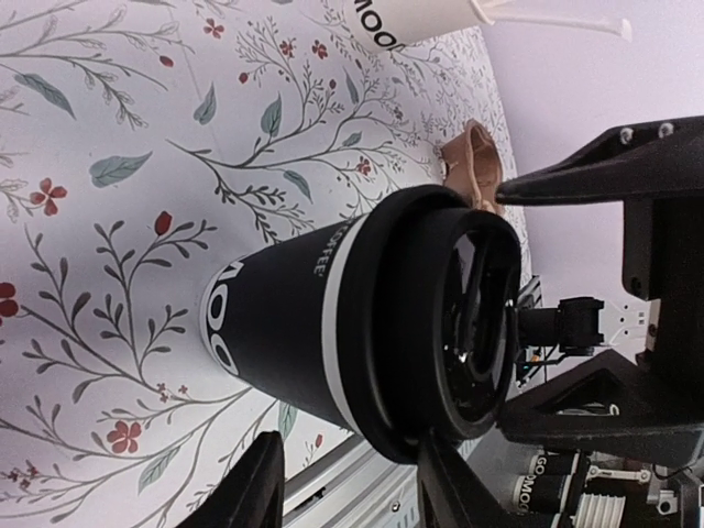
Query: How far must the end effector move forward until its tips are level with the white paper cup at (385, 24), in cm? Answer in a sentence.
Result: Ignoring sideways offset, the white paper cup at (385, 24) is ahead of the fingertips along the approach axis by 25.8 cm.
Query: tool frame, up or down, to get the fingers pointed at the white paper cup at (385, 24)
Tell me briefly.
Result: The gripper should go up.
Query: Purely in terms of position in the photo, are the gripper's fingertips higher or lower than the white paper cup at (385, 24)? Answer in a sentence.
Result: The gripper's fingertips are lower in the photo.
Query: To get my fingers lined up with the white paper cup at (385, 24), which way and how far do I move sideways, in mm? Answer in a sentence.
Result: For the fingers to line up with the white paper cup at (385, 24), the hand should shift 28 mm to the right.
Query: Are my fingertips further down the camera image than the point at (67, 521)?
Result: No.
